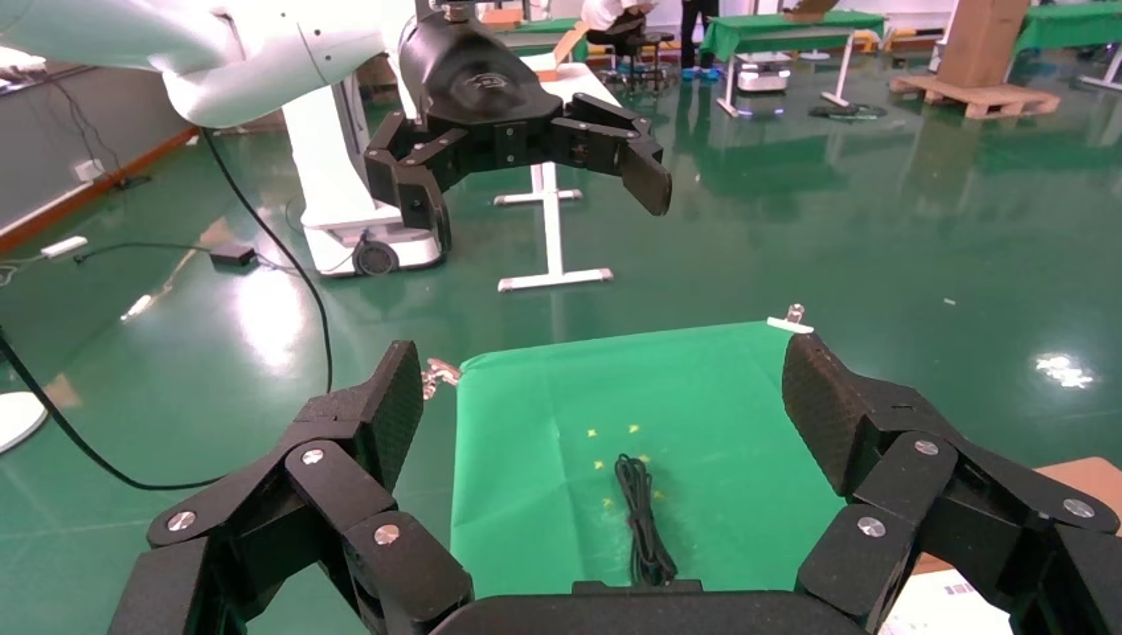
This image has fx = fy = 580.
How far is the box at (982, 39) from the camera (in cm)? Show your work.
True size ≈ 27.7 cm
Opposite edges: (951, 30), (1013, 49)
Size in the image = √((1013 − 951)² + (49 − 30)²) = 65 px
Depth = focal length × true size ÷ size in the image = 580 × 27.7 ÷ 65 = 247.2 cm
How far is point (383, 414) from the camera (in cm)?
11.8
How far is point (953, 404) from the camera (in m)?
0.868
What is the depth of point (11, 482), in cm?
84.0
